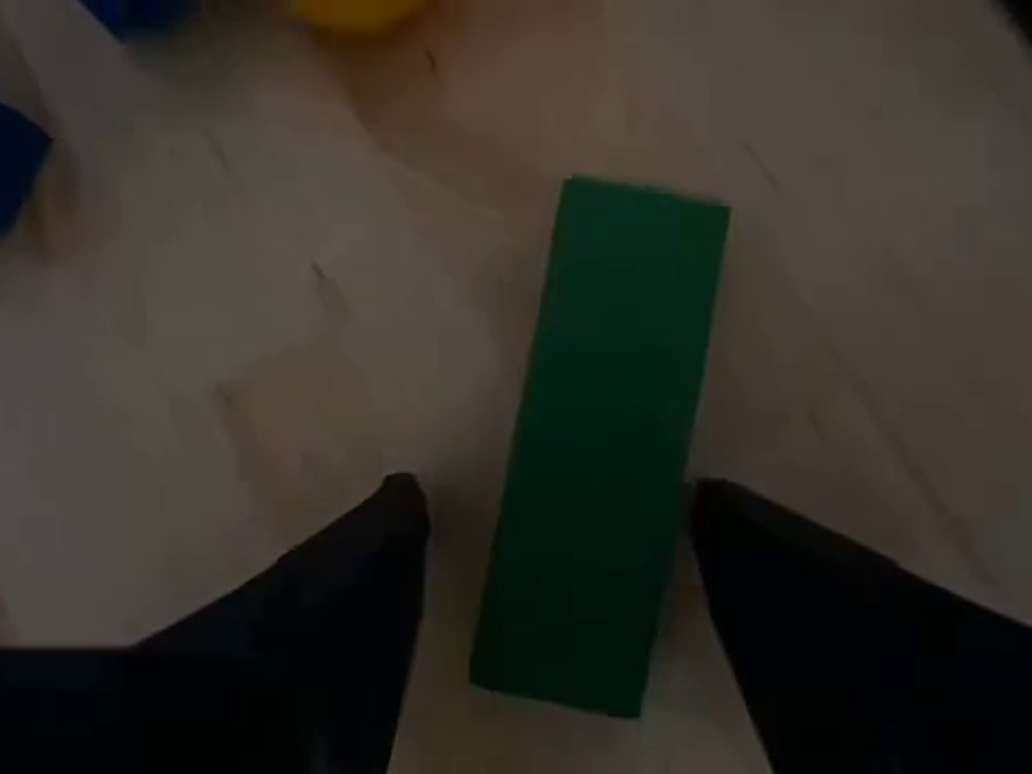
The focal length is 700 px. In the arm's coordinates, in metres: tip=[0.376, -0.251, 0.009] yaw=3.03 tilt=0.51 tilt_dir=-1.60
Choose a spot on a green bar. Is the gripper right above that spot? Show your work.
Green bar: at (600, 439)
Going straight down, the gripper lands at: (572, 514)
Offset right in the image ≈ 0.003 m
Offset up in the image ≈ 0.010 m
Image right, in the arm's axes = (cos(yaw), sin(yaw)) = (cos(3.03), sin(3.03)) = (-0.994, 0.111)
Image up, in the arm's axes = (-sin(yaw), cos(yaw)) = (-0.111, -0.994)
Move = offset right × image right + offset up × image up = 0.003 × (-0.994, 0.111) + 0.010 × (-0.111, -0.994) = (-0.004, -0.010) m
Goal = tip + move = (0.376, -0.251) + (-0.004, -0.010) = (0.372, -0.261) m
Length of the move = √((-0.004)² + (-0.010)²) = 0.011 m
Lined up (within 0.02 m)? 0.011 < 0.02, so yes
